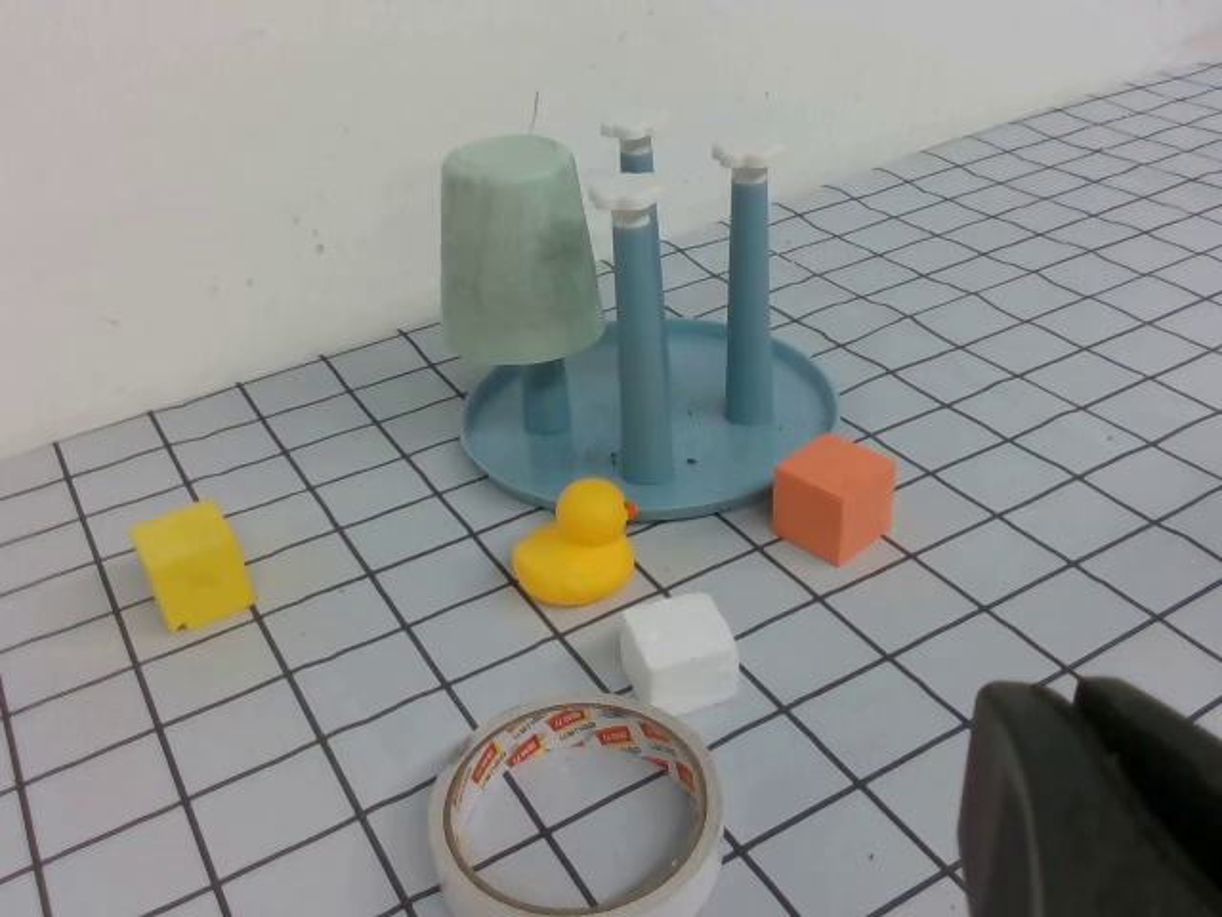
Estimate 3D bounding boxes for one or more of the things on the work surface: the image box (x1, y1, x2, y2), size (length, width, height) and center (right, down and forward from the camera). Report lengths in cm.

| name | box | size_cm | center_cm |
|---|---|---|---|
| white cube | [621, 594, 739, 714] | [3.8, 3.0, 3.1] | [2.4, 7.6, 42.9] |

